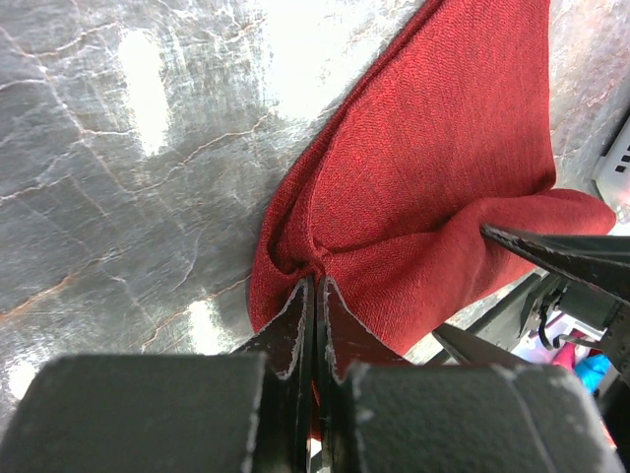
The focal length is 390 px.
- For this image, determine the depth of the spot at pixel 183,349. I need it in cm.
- Around 13.3 centimeters.
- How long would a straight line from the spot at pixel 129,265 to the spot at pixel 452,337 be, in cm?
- Around 16.9 centimeters.
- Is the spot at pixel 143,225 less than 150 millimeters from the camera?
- Yes.
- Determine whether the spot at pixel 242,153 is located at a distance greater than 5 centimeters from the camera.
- Yes.
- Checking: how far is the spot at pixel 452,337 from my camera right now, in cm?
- Around 21.0 centimeters.
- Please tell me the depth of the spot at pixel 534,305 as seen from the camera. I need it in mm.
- Around 438 millimeters.
